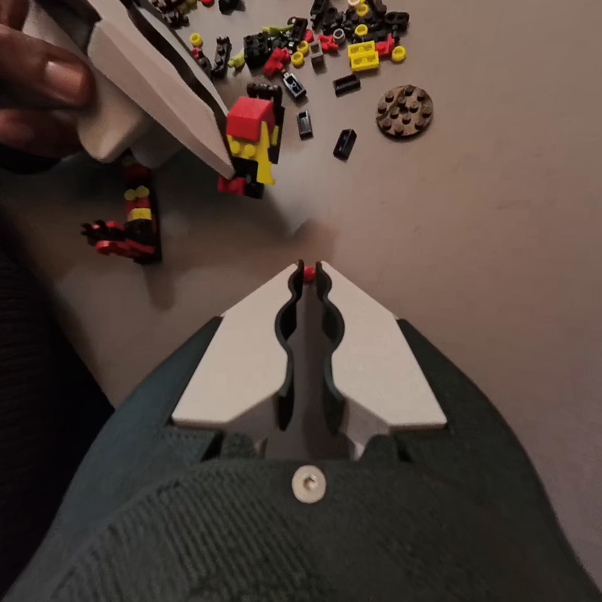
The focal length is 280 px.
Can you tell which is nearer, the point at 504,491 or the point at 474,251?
the point at 504,491

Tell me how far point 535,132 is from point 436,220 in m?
0.070

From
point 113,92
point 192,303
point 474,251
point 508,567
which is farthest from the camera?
point 192,303

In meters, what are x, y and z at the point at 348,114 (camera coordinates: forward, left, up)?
(0.167, -0.029, 0.116)

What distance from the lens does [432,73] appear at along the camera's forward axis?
158 millimetres

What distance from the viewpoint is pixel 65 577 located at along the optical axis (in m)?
0.044

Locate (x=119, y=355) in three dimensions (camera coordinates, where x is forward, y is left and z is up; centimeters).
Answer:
(18.5, 11.3, -3.3)

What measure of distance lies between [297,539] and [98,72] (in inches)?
6.94

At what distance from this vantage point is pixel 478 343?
0.142 m

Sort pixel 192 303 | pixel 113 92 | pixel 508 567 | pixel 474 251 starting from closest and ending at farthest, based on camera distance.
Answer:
pixel 508 567
pixel 113 92
pixel 474 251
pixel 192 303

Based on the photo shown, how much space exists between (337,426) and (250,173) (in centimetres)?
10.9

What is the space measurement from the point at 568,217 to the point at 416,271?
3.12 inches

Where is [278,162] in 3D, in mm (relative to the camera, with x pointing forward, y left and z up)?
(174, 13, 88)

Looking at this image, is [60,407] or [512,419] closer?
[512,419]

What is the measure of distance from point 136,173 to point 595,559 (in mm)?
311

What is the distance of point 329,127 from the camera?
16.9cm

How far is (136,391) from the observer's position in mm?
73

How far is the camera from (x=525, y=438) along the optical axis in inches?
5.26

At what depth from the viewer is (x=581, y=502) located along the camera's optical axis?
127 millimetres

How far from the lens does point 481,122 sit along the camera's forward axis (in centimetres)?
15.0

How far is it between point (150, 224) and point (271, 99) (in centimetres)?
10.8

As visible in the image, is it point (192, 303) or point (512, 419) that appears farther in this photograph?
point (192, 303)

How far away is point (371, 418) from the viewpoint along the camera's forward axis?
6.7cm
